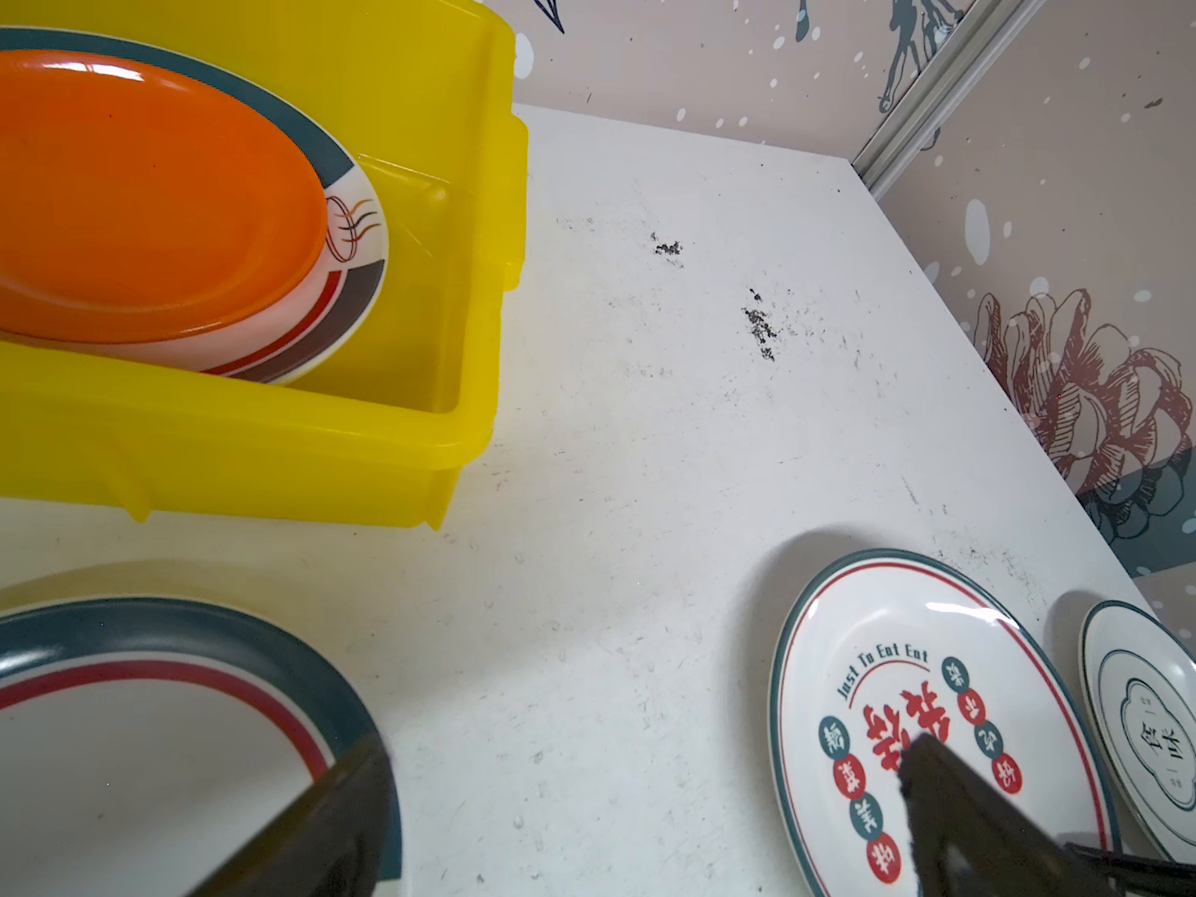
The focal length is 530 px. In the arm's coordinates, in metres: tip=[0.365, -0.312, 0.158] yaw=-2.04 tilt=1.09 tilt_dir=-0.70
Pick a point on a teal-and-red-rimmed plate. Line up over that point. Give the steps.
Teal-and-red-rimmed plate: at (111, 733)
Spot straight below the gripper: (486, 800)
Error right in the image ~ -0.120 m
Error up in the image ~ 0.015 m
Image right, in the arm's axes = (cos(yaw), sin(yaw)) = (cos(-2.04), sin(-2.04)) = (-0.452, -0.892)
Image up, in the arm's axes = (-sin(yaw), cos(yaw)) = (0.892, -0.452)
Move = error right * image right + error up * image up = -0.120 * (-0.452, -0.892) + 0.015 * (0.892, -0.452) = (0.068, 0.100) m
Target = tip + move = (0.365, -0.312) + (0.068, 0.100) = (0.433, -0.212) m
Distance to move = sqrt(0.068**2 + 0.100**2) = 0.121 m
Lined up before moving (within 0.02 m)? 0.121 >= 0.02, so no
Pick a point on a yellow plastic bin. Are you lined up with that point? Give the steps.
Yellow plastic bin: at (352, 445)
Spot straight below the gripper: (486, 800)
Error right in the image ~ -0.068 m
Error up in the image ~ 0.077 m
Image right, in the arm's axes = (cos(yaw), sin(yaw)) = (cos(-2.04), sin(-2.04)) = (-0.452, -0.892)
Image up, in the arm's axes = (-sin(yaw), cos(yaw)) = (0.892, -0.452)
Move = error right * image right + error up * image up = -0.068 * (-0.452, -0.892) + 0.077 * (0.892, -0.452) = (0.099, 0.026) m
Target = tip + move = (0.365, -0.312) + (0.099, 0.026) = (0.464, -0.286) m
Distance to move = sqrt(0.099**2 + 0.026**2) = 0.102 m
Lined up (within 0.02 m)? 0.102 >= 0.02, so no
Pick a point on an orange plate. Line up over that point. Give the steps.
Orange plate: at (111, 207)
Spot straight below the gripper: (486, 800)
Error right in the image ~ -0.188 m
Error up in the image ~ 0.193 m
Image right, in the arm's axes = (cos(yaw), sin(yaw)) = (cos(-2.04), sin(-2.04)) = (-0.452, -0.892)
Image up, in the arm's axes = (-sin(yaw), cos(yaw)) = (0.892, -0.452)
Move = error right * image right + error up * image up = -0.188 * (-0.452, -0.892) + 0.193 * (0.892, -0.452) = (0.257, 0.080) m
Target = tip + move = (0.365, -0.312) + (0.257, 0.080) = (0.622, -0.232) m
Distance to move = sqrt(0.257**2 + 0.080**2) = 0.269 m
Lined up before moving (within 0.02 m)? 0.269 >= 0.02, so no
